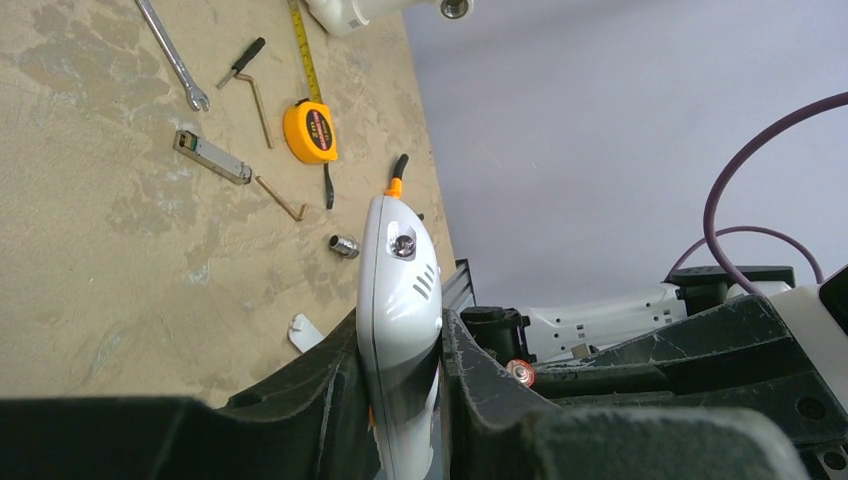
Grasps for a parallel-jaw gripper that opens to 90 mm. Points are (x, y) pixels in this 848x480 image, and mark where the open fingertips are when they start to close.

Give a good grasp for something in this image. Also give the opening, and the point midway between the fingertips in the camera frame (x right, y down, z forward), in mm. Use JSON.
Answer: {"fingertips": [[210, 183], [219, 140]], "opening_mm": 36, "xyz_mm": [-155, -59, 308]}

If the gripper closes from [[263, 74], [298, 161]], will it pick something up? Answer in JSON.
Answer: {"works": false, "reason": "slips"}

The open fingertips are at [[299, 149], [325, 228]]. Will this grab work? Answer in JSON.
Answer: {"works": false, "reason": "finger_hits_object"}

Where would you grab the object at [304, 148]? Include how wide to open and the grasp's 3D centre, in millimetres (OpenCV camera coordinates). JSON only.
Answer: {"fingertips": [[290, 94], [319, 175]], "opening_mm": 79, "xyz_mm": [-121, -104, 414]}

